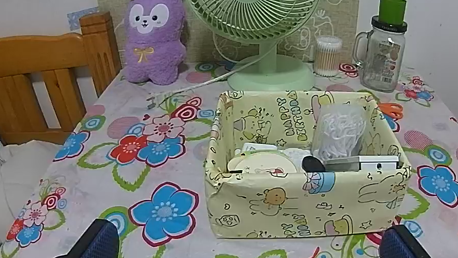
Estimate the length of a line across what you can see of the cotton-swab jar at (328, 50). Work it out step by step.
Physical span: about 8.5 cm
Edge pixels: (325, 76), (330, 36)
Apparent span = sqrt((330 - 325)^2 + (76 - 36)^2) = 40 px
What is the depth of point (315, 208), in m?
0.289
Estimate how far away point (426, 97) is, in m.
0.575
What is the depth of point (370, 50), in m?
0.567
